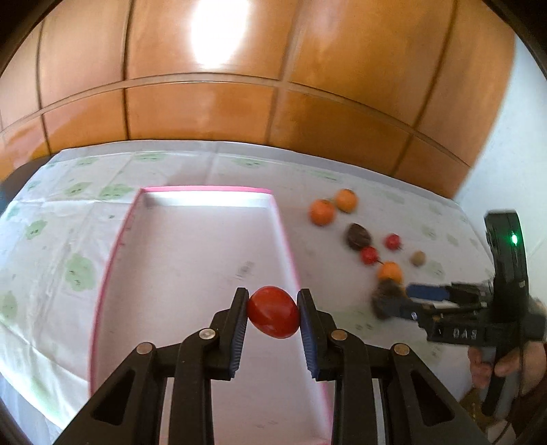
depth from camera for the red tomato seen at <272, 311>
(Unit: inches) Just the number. 3.9
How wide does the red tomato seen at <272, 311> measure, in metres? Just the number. 0.029
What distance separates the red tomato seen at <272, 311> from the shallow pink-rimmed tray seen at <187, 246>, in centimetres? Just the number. 16.6
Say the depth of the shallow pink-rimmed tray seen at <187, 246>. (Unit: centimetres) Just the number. 22.9
